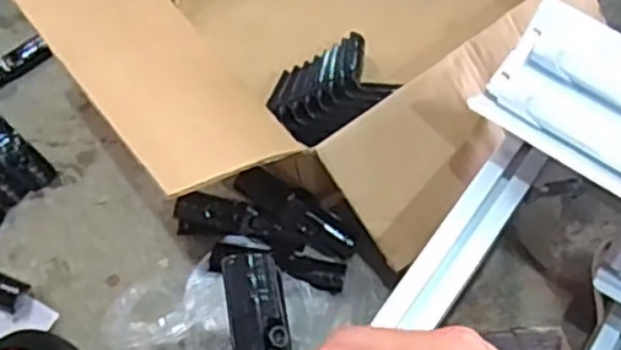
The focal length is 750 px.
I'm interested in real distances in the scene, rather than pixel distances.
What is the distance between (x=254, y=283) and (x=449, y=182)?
1.167ft

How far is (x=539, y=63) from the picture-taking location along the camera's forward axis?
591mm

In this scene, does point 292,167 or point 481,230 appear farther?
point 292,167

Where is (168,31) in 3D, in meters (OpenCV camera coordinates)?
(-0.128, -0.130, 0.695)

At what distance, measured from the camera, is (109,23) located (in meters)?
0.672

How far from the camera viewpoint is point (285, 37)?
0.737 metres

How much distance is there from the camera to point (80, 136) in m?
0.821

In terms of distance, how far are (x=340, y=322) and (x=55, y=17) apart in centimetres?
35.5

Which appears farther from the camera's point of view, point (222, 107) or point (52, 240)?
point (52, 240)

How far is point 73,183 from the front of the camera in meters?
0.799

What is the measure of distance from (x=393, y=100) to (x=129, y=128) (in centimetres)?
22.1

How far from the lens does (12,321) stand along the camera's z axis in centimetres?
73.6

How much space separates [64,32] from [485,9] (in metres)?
0.399

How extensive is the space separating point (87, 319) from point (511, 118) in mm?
438

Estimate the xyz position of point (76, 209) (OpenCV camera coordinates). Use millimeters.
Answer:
(-240, 36, 786)

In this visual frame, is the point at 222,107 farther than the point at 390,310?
Yes

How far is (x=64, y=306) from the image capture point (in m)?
0.737

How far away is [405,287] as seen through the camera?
0.579 metres

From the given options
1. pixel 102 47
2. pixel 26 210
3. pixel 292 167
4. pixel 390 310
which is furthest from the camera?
pixel 26 210

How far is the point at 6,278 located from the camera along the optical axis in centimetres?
75.4

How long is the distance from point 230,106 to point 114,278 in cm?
22.2

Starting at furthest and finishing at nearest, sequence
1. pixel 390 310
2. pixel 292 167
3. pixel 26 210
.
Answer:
pixel 26 210, pixel 292 167, pixel 390 310

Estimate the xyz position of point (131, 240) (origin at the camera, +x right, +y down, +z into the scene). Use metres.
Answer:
(-0.179, 0.066, 0.764)
